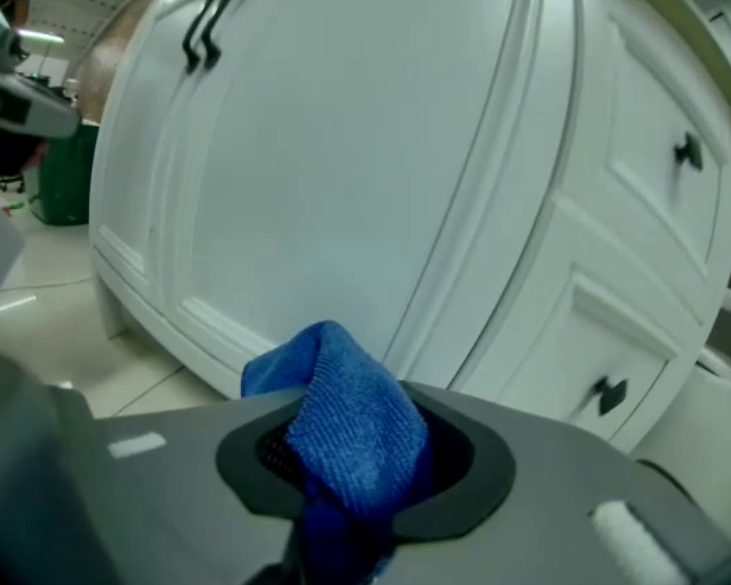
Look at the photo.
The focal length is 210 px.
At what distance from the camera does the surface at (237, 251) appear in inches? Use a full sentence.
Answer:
From the viewpoint of this photo, the surface at (237, 251) is 5.7 in away.
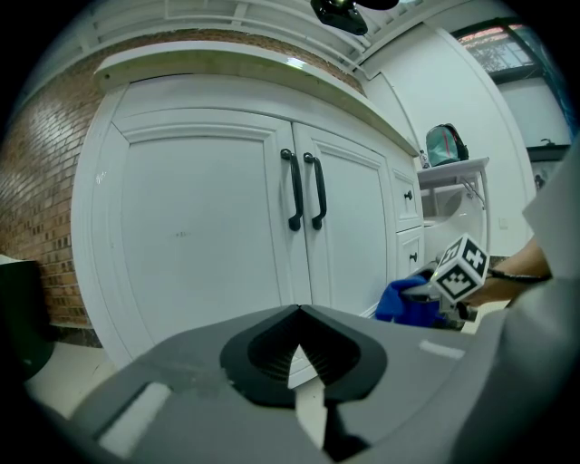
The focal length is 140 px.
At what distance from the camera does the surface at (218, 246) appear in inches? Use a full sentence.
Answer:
From the viewpoint of this photo, the surface at (218, 246) is 5.8 in away.
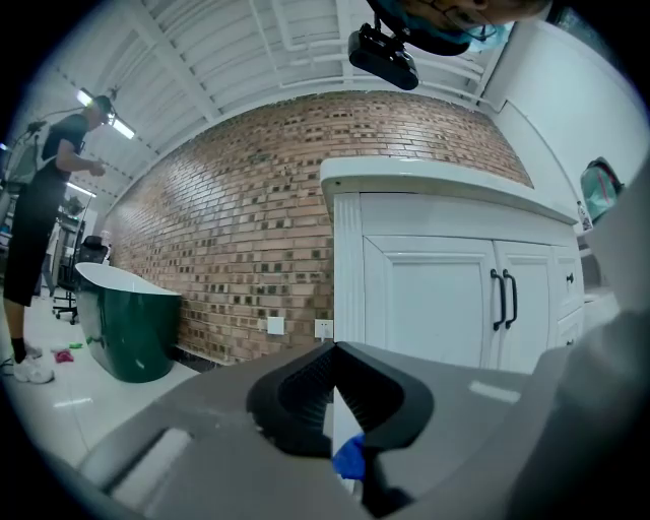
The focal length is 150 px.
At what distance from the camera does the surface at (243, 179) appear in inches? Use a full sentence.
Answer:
From the viewpoint of this photo, the surface at (243, 179) is 36.4 in away.
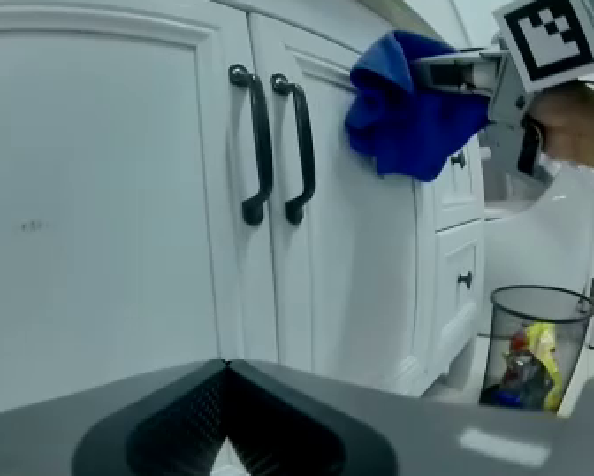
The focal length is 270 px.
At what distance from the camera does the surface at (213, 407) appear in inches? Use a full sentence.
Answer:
From the viewpoint of this photo, the surface at (213, 407) is 3.5 in away.
